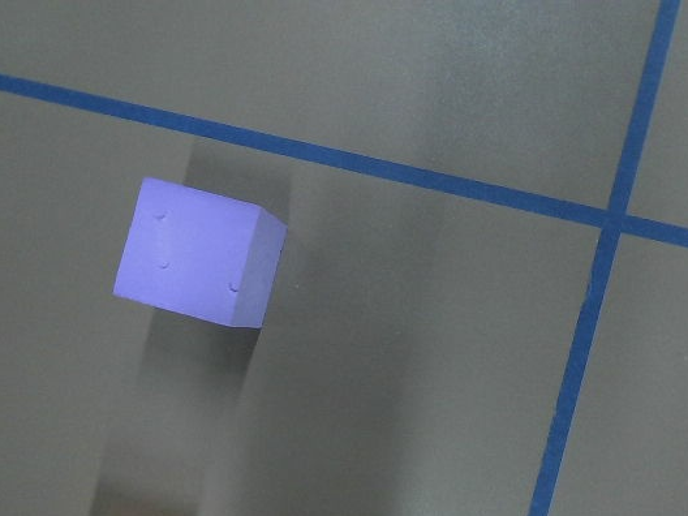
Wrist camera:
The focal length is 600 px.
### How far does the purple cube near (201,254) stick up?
Approximately 6.1 cm

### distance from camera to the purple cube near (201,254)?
Approximately 28.8 cm

